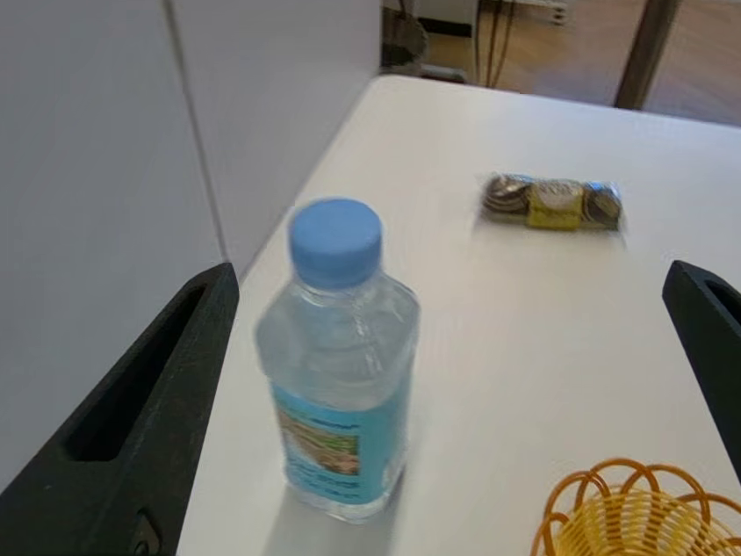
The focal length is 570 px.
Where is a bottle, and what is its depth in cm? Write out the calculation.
Location: (339, 325)
Opposite edges: (259, 351), (411, 367)
Apparent span = sqrt((411 - 259)^2 + (367 - 351)^2) = 153 px
True span ≈ 6.0 cm
Depth = focal length * true span / apparent span = 570 * 6.0 / 153 = 22.4 cm
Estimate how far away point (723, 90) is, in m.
2.163
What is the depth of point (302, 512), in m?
0.305
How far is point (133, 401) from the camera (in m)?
0.087
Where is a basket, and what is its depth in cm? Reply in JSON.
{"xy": [631, 542], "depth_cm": 26.7}
